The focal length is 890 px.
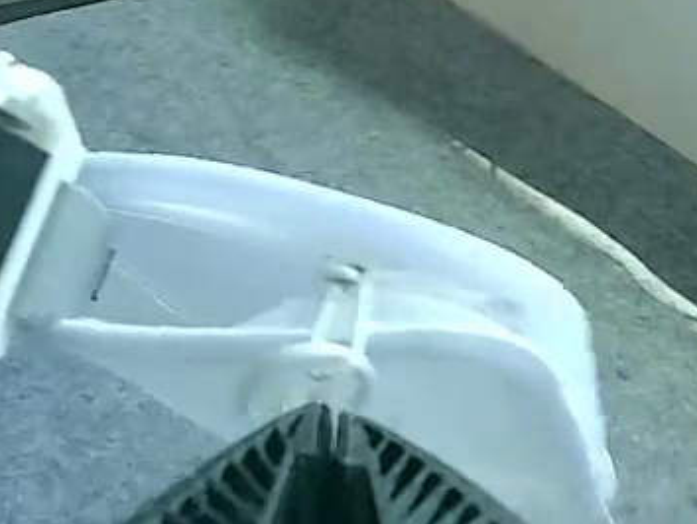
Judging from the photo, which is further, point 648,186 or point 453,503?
point 648,186

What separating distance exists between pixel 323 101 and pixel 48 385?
23.5 cm

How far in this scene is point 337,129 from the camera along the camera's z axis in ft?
1.66

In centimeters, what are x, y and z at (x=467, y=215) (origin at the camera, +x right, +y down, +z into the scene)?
(6.1, -2.4, 45.4)

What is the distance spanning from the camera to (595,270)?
429 mm

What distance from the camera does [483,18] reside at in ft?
1.95

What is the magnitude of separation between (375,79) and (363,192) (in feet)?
0.35

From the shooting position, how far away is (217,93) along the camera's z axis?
0.53 m

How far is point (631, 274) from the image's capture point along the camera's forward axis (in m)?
0.43

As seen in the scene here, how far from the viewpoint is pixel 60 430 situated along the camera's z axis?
36.2cm

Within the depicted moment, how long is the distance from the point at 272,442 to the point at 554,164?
39.0 centimetres

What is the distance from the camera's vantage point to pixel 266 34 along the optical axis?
1.892 ft

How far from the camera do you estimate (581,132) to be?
0.51m

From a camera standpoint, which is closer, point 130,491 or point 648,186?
point 130,491

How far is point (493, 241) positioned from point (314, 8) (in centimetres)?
24.6

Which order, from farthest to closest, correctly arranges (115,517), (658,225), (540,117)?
1. (540,117)
2. (658,225)
3. (115,517)

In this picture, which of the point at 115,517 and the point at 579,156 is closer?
the point at 115,517

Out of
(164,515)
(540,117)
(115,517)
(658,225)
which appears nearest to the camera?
(164,515)

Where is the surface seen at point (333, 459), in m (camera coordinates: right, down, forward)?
(-0.002, 0.027, 0.122)

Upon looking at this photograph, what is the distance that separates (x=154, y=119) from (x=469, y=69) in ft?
0.64

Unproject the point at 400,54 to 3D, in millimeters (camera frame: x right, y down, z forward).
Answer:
(33, -132, 563)

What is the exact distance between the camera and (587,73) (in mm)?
534

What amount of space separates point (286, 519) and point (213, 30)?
507 mm
